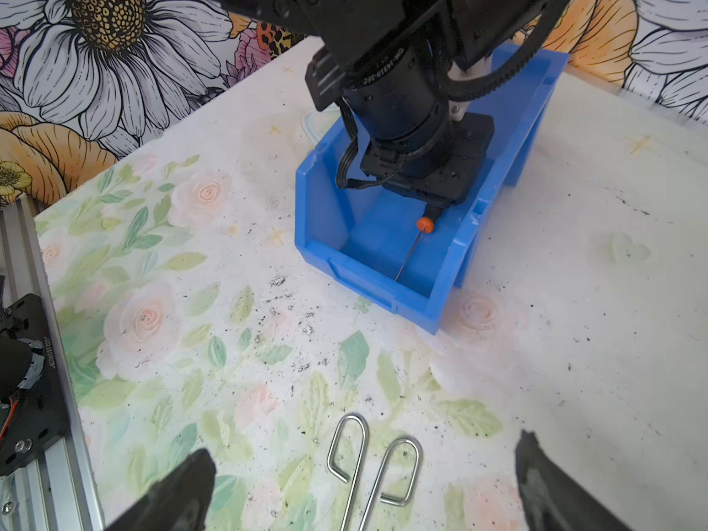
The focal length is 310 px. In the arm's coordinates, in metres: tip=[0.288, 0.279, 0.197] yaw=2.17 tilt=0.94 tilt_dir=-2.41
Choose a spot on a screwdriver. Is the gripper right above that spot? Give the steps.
Screwdriver: at (424, 229)
Spot straight below the gripper: (401, 455)
Error right in the image ≈ 0.038 m
Error up in the image ≈ 0.206 m
Image right, in the arm's axes = (cos(yaw), sin(yaw)) = (cos(2.17), sin(2.17)) = (-0.564, 0.826)
Image up, in the arm's axes = (-sin(yaw), cos(yaw)) = (-0.826, -0.564)
Move = error right × image right + error up × image up = 0.038 × (-0.564, 0.826) + 0.206 × (-0.826, -0.564) = (-0.192, -0.085) m
Goal = tip + move = (0.288, 0.279) + (-0.192, -0.085) = (0.096, 0.194) m
Length of the move = √((-0.192)² + (-0.085)²) = 0.210 m
Lined up (within 0.02 m)? 0.210 ≥ 0.02, so no
